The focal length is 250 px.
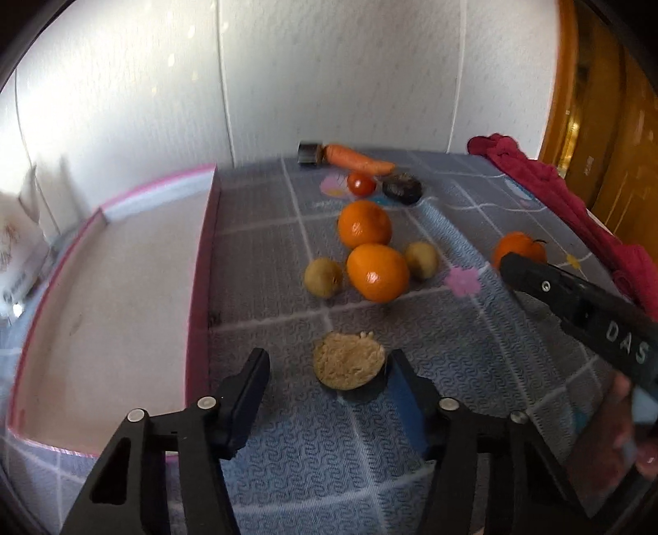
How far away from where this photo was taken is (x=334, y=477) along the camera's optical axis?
0.088 metres

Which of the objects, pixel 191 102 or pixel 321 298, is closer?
pixel 321 298

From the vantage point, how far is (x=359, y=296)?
16.1 cm

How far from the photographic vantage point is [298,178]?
0.929 ft

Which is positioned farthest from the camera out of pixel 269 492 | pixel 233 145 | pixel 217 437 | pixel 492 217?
pixel 233 145

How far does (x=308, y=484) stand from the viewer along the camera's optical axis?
0.282 feet

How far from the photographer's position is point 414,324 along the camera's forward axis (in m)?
0.146

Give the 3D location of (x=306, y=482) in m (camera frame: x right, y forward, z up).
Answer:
(-0.009, 0.087, -0.087)

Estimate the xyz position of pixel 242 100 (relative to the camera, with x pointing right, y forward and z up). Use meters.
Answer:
(-0.117, 0.268, 0.258)

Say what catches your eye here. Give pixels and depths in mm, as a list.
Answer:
- halved fruit [349, 362]: 106 mm

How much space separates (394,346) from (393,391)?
1.70 inches

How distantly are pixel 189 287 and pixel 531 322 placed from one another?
236 millimetres

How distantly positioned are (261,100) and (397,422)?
38.9 cm

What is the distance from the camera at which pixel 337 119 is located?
32.7 centimetres

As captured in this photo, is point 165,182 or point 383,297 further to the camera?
point 165,182

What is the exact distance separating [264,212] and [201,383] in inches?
6.81

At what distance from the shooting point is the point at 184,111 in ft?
0.813

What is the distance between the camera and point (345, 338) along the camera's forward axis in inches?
4.50
